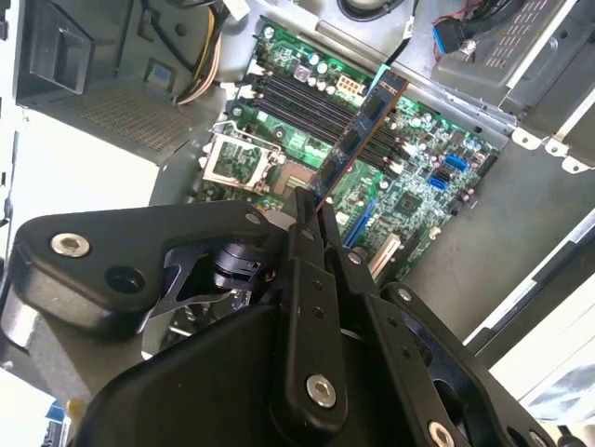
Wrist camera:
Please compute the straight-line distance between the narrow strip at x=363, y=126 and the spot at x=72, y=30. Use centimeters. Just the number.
15.9
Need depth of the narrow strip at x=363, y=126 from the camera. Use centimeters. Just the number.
14.4
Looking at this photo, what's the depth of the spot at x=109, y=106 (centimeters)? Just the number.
25.4
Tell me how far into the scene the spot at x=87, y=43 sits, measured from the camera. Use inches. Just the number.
7.4
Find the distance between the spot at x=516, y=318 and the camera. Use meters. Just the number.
0.237
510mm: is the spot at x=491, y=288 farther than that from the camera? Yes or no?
No.
